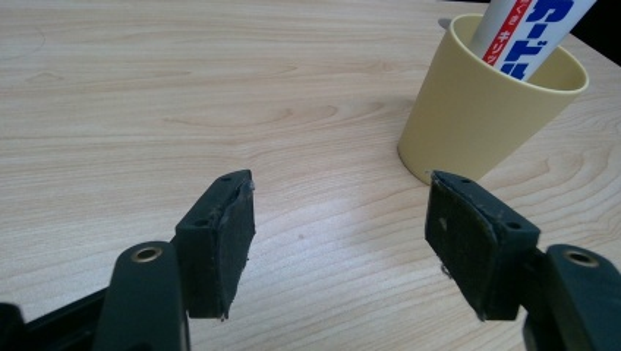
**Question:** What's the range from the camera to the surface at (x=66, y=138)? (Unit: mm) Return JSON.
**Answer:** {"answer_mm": 208}

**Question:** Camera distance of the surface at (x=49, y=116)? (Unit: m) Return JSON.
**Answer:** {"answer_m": 0.216}

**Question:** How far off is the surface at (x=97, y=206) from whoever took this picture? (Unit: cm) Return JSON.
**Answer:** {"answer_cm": 18.3}

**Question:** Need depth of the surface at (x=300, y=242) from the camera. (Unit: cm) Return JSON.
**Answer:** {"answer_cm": 19.5}

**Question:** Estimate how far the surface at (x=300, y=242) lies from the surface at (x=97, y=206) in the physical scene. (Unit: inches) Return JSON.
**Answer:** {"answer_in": 4.7}

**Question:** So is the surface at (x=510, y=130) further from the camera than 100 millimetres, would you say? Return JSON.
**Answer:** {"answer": true}

